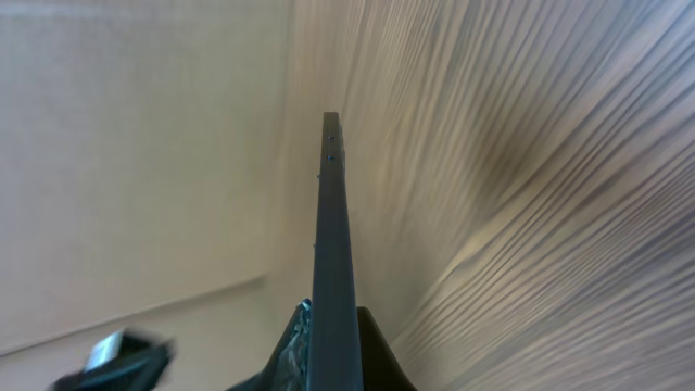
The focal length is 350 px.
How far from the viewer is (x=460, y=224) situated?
0.275 m

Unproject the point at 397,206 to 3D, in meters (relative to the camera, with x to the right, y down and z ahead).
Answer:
(0.051, 0.013, 0.337)

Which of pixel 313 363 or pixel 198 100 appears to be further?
pixel 198 100

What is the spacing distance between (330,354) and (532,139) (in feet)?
0.658

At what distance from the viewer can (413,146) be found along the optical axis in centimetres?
30.3

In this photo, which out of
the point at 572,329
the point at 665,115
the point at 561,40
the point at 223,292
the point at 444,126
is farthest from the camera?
the point at 223,292

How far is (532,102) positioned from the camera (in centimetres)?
20.9

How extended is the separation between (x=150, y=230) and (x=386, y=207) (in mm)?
454

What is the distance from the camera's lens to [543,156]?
0.688 feet

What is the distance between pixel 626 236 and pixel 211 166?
536 millimetres

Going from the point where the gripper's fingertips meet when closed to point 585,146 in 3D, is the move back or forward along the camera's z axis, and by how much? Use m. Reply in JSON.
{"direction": "forward", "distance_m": 0.094}

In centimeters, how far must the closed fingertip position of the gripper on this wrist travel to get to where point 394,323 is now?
31.5

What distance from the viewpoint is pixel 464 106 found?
9.87 inches

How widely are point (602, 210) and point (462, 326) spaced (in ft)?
0.511

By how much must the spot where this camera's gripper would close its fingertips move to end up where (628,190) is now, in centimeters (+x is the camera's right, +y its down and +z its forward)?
(14.4, -3.6, 8.2)

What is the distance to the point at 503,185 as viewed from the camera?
0.776ft

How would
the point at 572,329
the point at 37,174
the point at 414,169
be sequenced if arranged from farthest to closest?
the point at 37,174, the point at 414,169, the point at 572,329

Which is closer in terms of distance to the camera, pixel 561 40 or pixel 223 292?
pixel 561 40

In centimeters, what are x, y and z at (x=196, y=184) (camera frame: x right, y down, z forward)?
(-24.6, -1.6, 58.1)

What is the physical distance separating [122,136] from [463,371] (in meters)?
0.495

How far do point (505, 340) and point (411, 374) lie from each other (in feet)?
0.504

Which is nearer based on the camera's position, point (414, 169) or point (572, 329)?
point (572, 329)

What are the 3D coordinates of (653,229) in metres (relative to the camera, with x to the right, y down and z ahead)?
(0.151, 0.018, 0.171)

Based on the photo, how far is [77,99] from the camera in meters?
0.416

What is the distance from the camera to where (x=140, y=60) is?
0.417 metres

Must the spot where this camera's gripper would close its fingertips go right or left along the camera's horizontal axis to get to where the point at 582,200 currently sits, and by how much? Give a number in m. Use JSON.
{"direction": "right", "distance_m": 0.133}

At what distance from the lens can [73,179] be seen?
48.2cm
